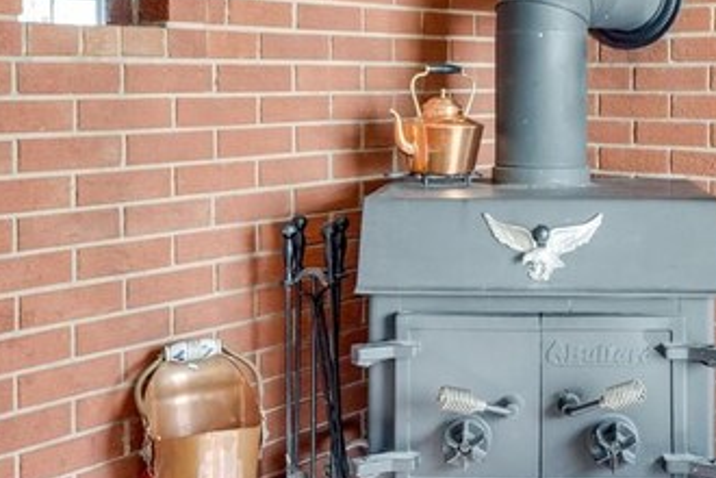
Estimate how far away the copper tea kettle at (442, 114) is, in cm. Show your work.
Edge pixels: (441, 63), (441, 177)
Real size ≈ 22.6 cm
Size in pixels = 177 - 63 = 114 px
Focal length ≈ 1130 px
Distance = focal length * real size / size in pixels = 1130 * 22.6 / 114 = 224.0 cm
